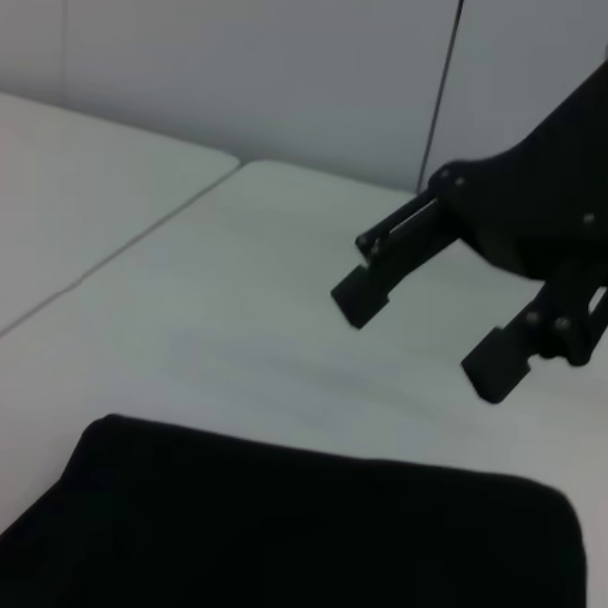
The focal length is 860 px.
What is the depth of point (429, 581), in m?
0.359
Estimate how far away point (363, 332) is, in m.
0.554
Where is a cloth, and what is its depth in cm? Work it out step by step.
Location: (164, 515)
Edge pixels: (26, 512), (574, 512)
Span in pixels = 574 − 26 = 548 px
Actual span ≈ 25.2 cm
Depth = focal length × actual span ÷ span in pixels = 860 × 25.2 ÷ 548 = 39.5 cm
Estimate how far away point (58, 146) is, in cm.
79.5
